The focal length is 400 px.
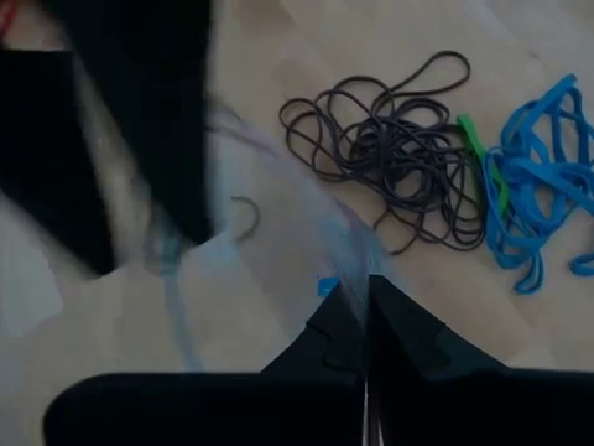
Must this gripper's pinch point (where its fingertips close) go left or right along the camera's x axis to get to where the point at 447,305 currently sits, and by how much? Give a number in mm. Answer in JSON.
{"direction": "right", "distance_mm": 77}

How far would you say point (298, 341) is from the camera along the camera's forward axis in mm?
69

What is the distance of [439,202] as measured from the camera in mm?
261

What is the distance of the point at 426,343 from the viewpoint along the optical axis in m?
0.07

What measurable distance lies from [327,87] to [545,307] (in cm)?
21.5

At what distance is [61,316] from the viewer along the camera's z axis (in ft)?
0.96

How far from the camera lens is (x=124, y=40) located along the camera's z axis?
81mm

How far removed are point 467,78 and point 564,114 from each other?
0.07 m

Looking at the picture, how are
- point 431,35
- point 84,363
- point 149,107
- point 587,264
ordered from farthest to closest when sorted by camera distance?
1. point 431,35
2. point 84,363
3. point 587,264
4. point 149,107

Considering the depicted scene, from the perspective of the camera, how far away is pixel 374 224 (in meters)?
0.27

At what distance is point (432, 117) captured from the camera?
0.939 ft

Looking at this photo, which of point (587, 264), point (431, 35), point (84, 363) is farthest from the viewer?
point (431, 35)

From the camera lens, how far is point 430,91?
29.1cm

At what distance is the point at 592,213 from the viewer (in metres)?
0.24

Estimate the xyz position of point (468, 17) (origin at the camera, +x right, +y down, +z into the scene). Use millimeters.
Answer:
(134, -161, 306)

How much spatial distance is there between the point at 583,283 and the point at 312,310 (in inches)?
6.68

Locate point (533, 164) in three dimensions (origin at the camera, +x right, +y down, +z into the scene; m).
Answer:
(0.147, -0.036, 0.239)

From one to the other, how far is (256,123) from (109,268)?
21.0 centimetres

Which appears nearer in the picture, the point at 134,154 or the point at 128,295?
the point at 134,154

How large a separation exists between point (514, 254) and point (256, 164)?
18.6 cm

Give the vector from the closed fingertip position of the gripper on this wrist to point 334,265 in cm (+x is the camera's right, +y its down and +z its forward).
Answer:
(0.8, 0.9, 15.8)

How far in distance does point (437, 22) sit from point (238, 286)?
0.25m

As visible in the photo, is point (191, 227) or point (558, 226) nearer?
point (191, 227)

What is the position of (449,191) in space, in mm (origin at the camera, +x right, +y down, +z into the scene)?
(102, -21, 263)

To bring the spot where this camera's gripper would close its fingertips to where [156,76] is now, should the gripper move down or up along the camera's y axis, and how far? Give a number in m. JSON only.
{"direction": "up", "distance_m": 0.050}

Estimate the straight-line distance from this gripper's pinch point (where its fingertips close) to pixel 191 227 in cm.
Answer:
4.8

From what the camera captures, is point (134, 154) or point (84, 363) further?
point (84, 363)
